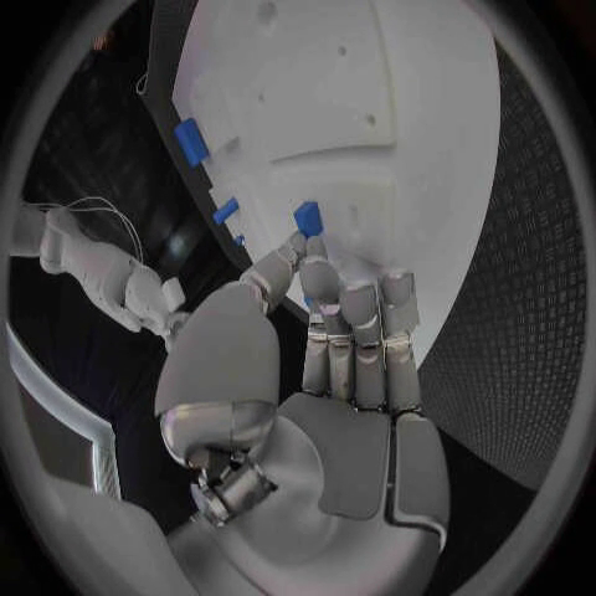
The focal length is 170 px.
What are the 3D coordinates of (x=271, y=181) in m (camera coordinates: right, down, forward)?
(-0.029, -0.091, 0.150)

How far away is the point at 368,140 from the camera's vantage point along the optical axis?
6.8 cm

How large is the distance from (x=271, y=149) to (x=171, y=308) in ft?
0.938

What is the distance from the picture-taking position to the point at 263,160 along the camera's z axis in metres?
0.141

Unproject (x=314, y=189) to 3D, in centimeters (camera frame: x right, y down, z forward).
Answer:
(1.0, -6.4, 11.5)

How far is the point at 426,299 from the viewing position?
109 mm

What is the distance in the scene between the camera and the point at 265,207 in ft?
0.633

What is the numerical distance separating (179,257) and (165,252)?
10.9cm

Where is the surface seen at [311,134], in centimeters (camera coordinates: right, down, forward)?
(0.6, -8.1, 8.7)

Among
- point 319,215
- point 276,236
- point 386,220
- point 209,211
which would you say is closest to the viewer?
point 386,220

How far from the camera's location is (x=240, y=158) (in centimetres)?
16.3

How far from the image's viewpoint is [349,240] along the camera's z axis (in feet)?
0.403

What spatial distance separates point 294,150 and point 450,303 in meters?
0.141

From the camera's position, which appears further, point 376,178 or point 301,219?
point 301,219

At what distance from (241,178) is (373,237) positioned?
17.2 cm

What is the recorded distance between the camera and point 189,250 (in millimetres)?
1052

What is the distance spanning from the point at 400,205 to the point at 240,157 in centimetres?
17.2

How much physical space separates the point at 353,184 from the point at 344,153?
1.8 centimetres

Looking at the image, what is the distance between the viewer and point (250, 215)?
212 millimetres

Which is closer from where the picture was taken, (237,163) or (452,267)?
(452,267)

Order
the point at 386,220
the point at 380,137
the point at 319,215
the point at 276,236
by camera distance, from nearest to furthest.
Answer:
the point at 380,137 → the point at 386,220 → the point at 319,215 → the point at 276,236

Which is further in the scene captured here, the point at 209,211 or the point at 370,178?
the point at 209,211

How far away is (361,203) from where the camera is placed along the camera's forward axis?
0.310ft
